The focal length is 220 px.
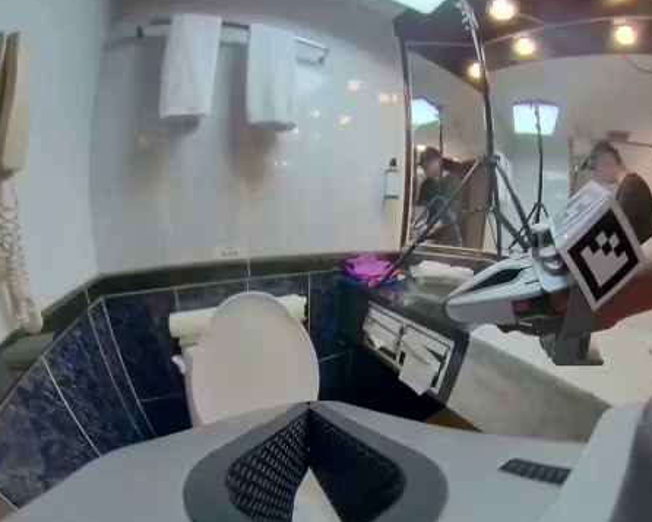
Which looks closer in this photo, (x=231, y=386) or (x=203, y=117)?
(x=231, y=386)

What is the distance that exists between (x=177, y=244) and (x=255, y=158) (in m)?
0.351

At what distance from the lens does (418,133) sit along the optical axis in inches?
38.87

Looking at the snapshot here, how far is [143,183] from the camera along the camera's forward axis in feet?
1.609

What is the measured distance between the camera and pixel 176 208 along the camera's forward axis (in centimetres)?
54.8

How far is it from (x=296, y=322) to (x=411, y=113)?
3.448ft

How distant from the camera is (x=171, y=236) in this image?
21.75 inches

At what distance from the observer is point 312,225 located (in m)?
0.785

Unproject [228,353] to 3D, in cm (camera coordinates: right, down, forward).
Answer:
(-24.1, 22.7, 48.6)

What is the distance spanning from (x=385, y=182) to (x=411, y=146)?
25.7cm

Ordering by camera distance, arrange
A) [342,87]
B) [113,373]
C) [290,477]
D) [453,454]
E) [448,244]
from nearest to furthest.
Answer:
[453,454]
[290,477]
[113,373]
[342,87]
[448,244]

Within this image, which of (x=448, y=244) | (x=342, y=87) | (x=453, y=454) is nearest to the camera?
(x=453, y=454)

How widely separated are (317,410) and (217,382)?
0.511 meters

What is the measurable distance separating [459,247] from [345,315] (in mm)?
619

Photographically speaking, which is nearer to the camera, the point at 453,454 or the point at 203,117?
the point at 453,454

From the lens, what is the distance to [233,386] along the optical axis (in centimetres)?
48.0

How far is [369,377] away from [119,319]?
1.173 meters

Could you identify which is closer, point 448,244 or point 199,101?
point 199,101

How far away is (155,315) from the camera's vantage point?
0.550m

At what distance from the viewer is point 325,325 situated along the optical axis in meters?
0.891

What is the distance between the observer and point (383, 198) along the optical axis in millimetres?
935

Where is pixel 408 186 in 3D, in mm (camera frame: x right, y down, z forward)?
(380, -347, 992)

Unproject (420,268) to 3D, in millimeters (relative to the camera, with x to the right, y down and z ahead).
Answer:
(387, 24, 883)
